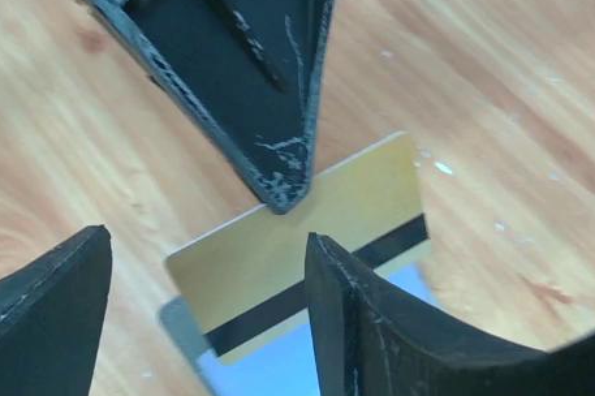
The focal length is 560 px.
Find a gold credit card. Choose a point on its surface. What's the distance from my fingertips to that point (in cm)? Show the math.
Where the fingertips would meet: at (205, 243), depth ≈ 14.9 cm
Gold credit card: at (235, 270), depth ≈ 17.1 cm
Forward = object depth − fingertip depth = 17.1 − 14.9 = 2.2 cm
Right of the fingertips ≈ 0.8 cm
Down from the fingertips ≈ 1.1 cm
Total distance = √(forward² + right² + down²) = √(2.2² + 0.8² + 1.1²) = 2.6 cm
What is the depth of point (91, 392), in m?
0.242
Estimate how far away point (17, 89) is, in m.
0.299
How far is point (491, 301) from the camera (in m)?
0.253
